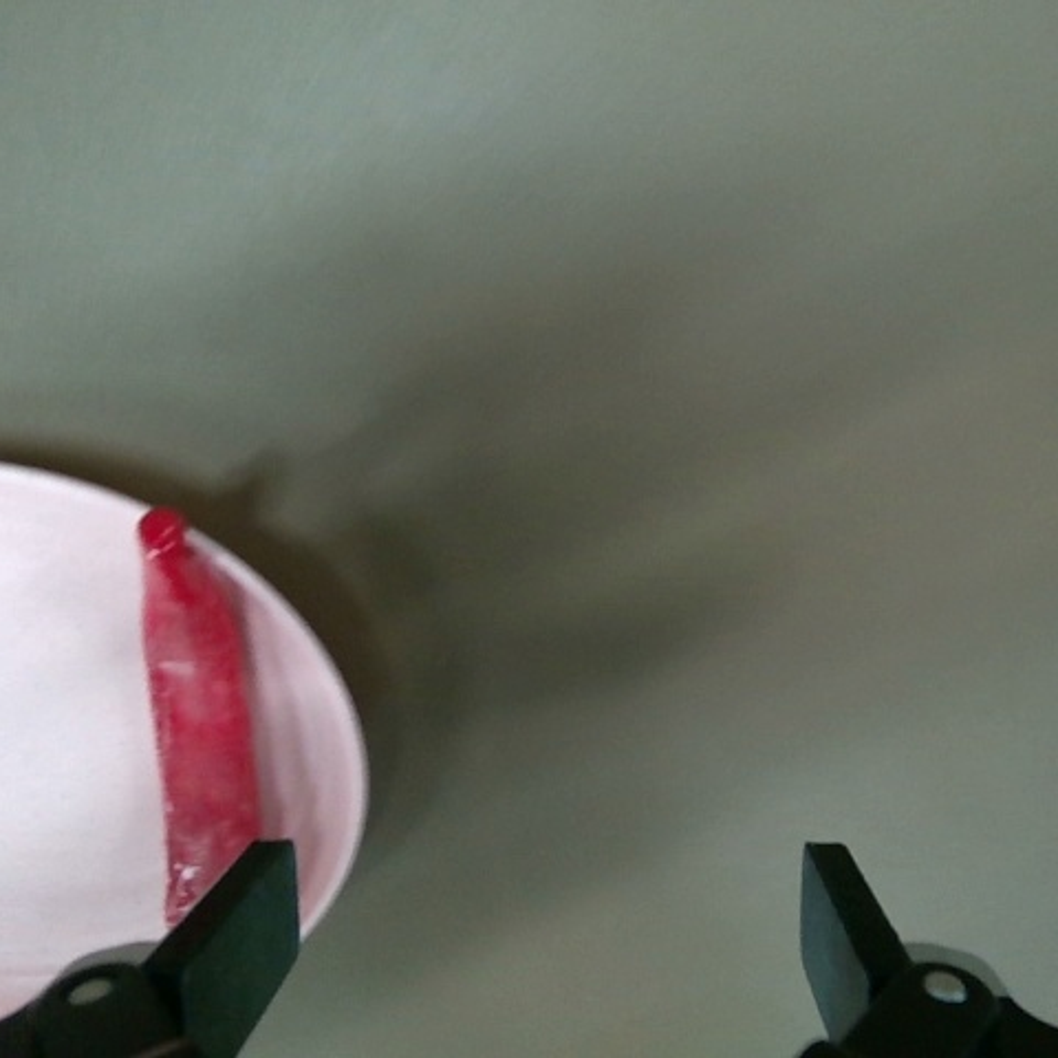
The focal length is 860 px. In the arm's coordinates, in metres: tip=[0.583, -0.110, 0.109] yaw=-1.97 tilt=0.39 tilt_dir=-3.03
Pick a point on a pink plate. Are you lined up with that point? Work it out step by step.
Pink plate: at (29, 810)
Going straight down, the gripper lands at: (498, 584)
Offset right in the image ≈ -0.146 m
Offset up in the image ≈ -0.052 m
Image right, in the arm's axes = (cos(yaw), sin(yaw)) = (cos(-1.97), sin(-1.97)) = (-0.389, -0.921)
Image up, in the arm's axes = (-sin(yaw), cos(yaw)) = (0.921, -0.389)
Move = offset right × image right + offset up × image up = -0.146 × (-0.389, -0.921) + (-0.052) × (0.921, -0.389) = (0.009, 0.155) m
Target = tip + move = (0.583, -0.110) + (0.009, 0.155) = (0.592, 0.045) m
Length of the move = √(0.009² + 0.155²) = 0.155 m
Lined up (within 0.02 m)? 0.155 ≥ 0.02, so no
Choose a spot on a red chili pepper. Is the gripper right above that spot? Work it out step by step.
Red chili pepper: at (195, 655)
Going straight down, the gripper lands at: (498, 584)
Offset right in the image ≈ -0.085 m
Offset up in the image ≈ 0.002 m
Image right, in the arm's axes = (cos(yaw), sin(yaw)) = (cos(-1.97), sin(-1.97)) = (-0.389, -0.921)
Image up, in the arm's axes = (-sin(yaw), cos(yaw)) = (0.921, -0.389)
Move = offset right × image right + offset up × image up = -0.085 × (-0.389, -0.921) + 0.002 × (0.921, -0.389) = (0.035, 0.078) m
Target = tip + move = (0.583, -0.110) + (0.035, 0.078) = (0.618, -0.032) m
Length of the move = √(0.035² + 0.078²) = 0.085 m
Lined up (within 0.02 m)? 0.085 ≥ 0.02, so no
